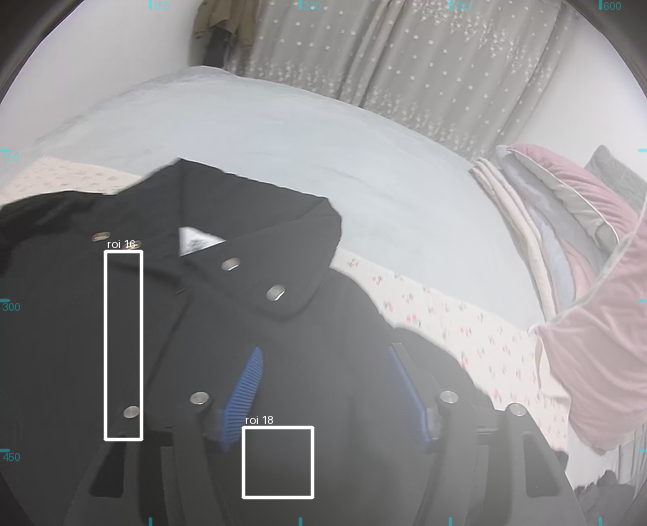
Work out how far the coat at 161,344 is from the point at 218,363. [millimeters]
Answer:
45
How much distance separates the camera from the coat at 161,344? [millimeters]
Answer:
145
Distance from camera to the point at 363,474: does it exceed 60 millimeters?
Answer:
Yep.
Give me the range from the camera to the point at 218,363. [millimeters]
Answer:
152
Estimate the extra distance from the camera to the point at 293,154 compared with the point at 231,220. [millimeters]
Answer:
138
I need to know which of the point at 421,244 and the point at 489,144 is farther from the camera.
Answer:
point at 489,144
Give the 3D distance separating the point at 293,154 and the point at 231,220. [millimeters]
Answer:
213
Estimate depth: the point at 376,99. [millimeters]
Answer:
1497
